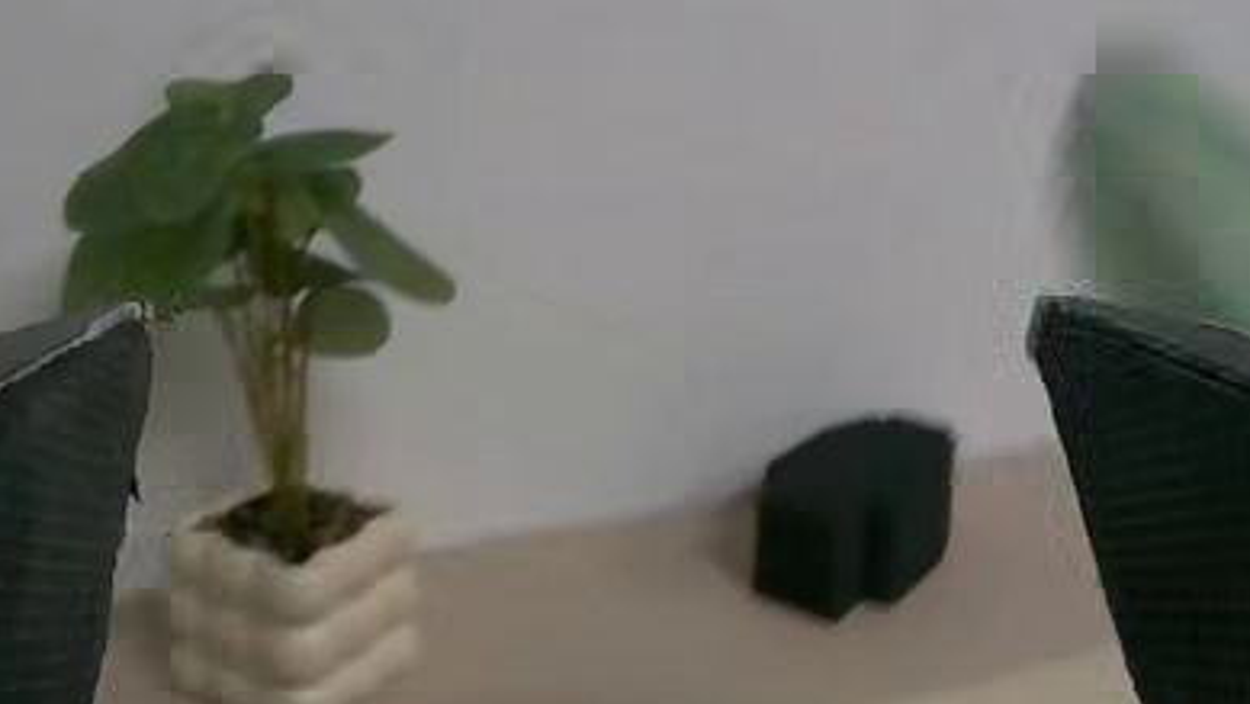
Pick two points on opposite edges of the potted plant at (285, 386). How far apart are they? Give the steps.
True size ≈ 27.5 cm
Edges: (197, 82), (373, 690)
Apparent size = √((373 - 197)² + (690 - 82)²) = 633 px
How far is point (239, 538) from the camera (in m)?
0.568
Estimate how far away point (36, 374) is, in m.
0.080
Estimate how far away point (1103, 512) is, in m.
0.093
